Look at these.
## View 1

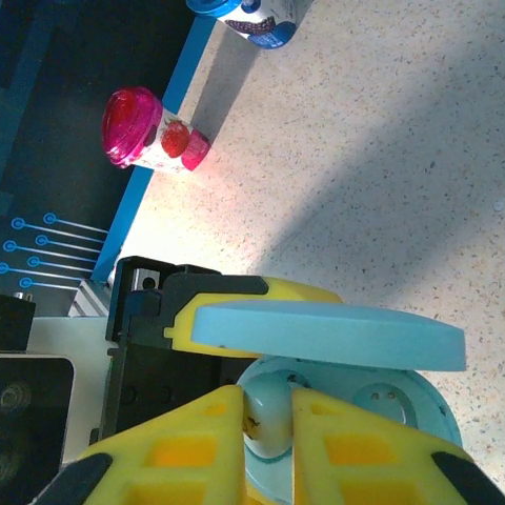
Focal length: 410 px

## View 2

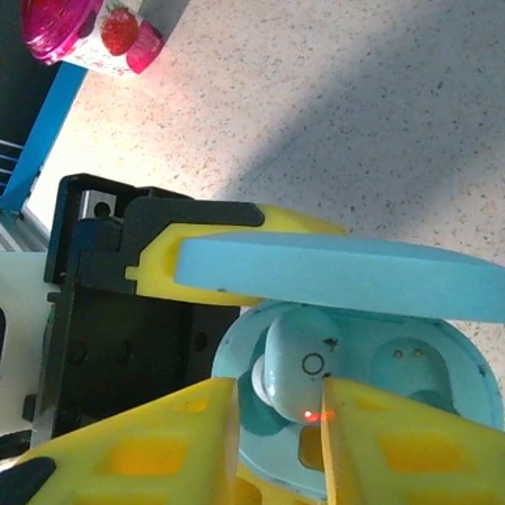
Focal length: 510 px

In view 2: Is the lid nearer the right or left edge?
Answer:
right
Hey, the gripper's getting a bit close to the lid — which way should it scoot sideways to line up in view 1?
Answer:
left
